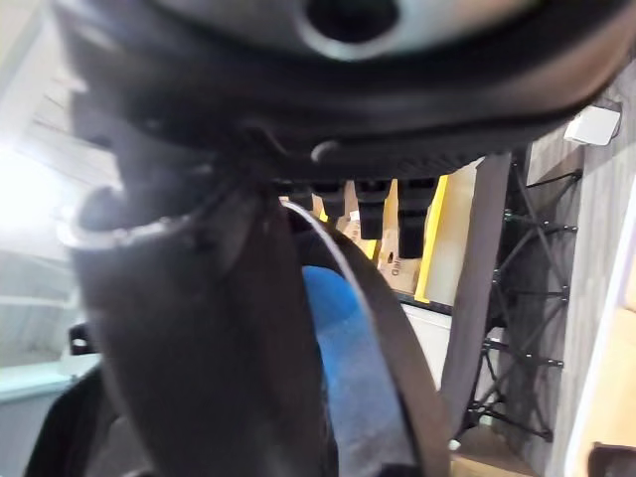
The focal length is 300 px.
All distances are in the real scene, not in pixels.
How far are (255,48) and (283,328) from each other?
0.178ft

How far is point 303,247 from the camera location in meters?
0.106

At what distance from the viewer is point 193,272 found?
0.052 meters

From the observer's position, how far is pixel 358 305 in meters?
0.103

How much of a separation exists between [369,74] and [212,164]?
35mm

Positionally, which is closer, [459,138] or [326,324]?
[459,138]

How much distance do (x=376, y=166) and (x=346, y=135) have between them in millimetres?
14

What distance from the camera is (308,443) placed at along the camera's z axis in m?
0.072

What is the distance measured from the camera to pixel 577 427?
1.127 ft

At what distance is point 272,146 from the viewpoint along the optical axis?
0.065 m

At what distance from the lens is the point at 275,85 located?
0.179 ft

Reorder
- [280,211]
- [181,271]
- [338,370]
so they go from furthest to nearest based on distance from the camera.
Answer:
[338,370]
[280,211]
[181,271]

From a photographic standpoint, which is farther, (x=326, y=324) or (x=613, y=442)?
(x=613, y=442)

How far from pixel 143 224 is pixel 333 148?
4.1 centimetres

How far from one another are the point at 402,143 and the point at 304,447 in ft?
0.241

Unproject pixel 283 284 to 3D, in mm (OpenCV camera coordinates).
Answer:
(-9, 9, 68)

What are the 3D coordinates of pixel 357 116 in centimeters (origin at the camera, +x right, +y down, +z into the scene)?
(0.7, -2.5, 6.0)

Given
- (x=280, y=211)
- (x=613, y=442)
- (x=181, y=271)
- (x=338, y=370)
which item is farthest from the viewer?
(x=613, y=442)

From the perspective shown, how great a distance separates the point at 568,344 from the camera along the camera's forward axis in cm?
117.4

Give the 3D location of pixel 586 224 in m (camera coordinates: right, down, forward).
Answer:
(1.103, -0.085, 1.257)

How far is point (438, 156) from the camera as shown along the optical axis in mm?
69

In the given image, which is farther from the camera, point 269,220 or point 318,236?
point 318,236
